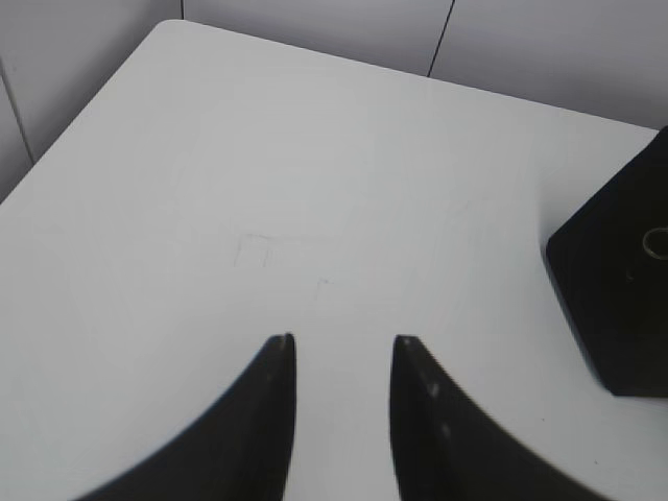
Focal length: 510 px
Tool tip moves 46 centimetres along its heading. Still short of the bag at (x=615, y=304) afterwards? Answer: No
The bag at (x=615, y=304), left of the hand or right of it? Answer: Right
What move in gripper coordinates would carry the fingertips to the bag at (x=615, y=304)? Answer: Right 19.4 centimetres; down 10.1 centimetres; forward 22.7 centimetres
